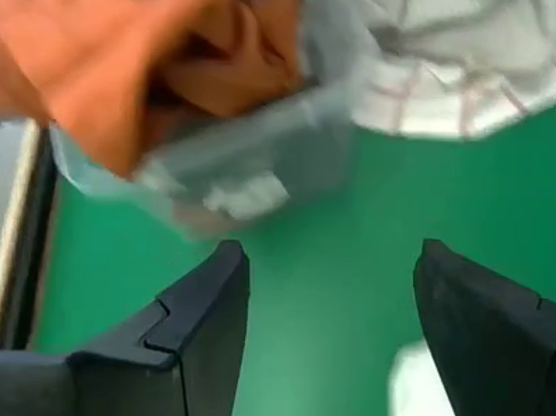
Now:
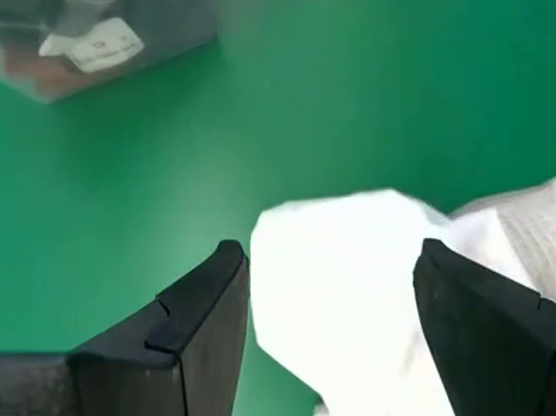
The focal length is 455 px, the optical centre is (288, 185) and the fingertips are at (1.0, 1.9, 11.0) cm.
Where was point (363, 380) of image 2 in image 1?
out of view
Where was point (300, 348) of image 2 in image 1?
out of view
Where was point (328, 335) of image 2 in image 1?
out of view
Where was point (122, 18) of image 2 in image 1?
[273, 173]
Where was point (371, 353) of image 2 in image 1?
out of view
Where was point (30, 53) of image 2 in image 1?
[194, 205]
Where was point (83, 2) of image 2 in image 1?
[253, 165]
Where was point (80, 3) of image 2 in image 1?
[250, 166]
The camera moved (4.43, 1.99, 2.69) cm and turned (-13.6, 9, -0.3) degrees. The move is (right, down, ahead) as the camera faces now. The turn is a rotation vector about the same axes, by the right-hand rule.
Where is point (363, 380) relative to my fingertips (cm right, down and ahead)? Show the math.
Same point in image 1: out of view, so can't triangulate
Depth by eye ≈ 22.5 cm
Right of the camera = (x − centre x) × depth ÷ focal length = (363 − 288) × 22.5 ÷ 455 = 3.7 cm
Down from the camera = (y − centre y) × depth ÷ focal length = (380 − 185) × 22.5 ÷ 455 = 9.6 cm
Offset = (right, down, depth) − fingertips = (3.7, 9.6, 22.5) − (1.0, 1.9, 11.0) = (2.7, 7.7, 11.5) cm
Between the fingers? no
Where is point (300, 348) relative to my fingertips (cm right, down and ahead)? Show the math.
Same point in image 1: out of view, so can't triangulate
Depth by eye ≈ 24.8 cm
Right of the camera = (x − centre x) × depth ÷ focal length = (300 − 288) × 24.8 ÷ 455 = 0.7 cm
Down from the camera = (y − centre y) × depth ÷ focal length = (348 − 185) × 24.8 ÷ 455 = 8.9 cm
Offset = (right, down, depth) − fingertips = (0.7, 8.9, 24.8) − (1.0, 1.9, 11.0) = (-0.3, 7.0, 13.8) cm
Between the fingers? no
